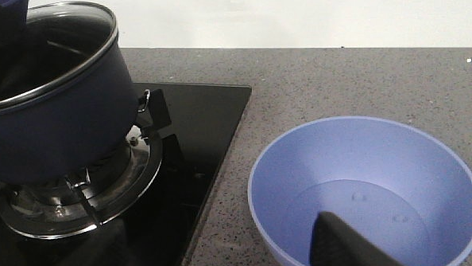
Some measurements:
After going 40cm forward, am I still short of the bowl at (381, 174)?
nope
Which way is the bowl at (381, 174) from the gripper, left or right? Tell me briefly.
Going by the photo, right.
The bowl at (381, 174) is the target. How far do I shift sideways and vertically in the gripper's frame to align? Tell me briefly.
Move 13.5cm right and 7.0cm down.
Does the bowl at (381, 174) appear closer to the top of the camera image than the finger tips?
Yep.
